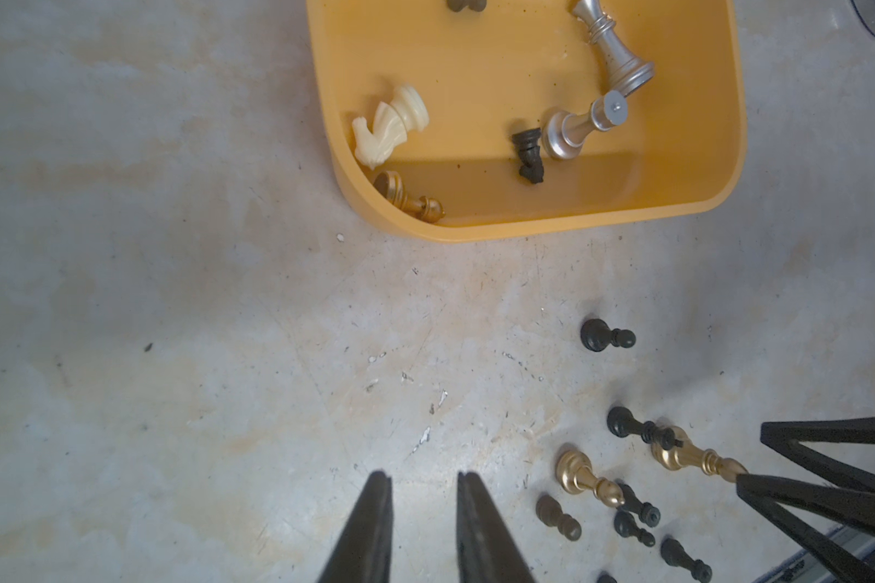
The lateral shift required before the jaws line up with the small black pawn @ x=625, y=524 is 0.146 meters to the right.
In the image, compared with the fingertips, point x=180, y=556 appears lower.
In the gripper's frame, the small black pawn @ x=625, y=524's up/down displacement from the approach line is 0.168 meters down.
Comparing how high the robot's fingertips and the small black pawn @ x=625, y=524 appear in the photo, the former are higher.
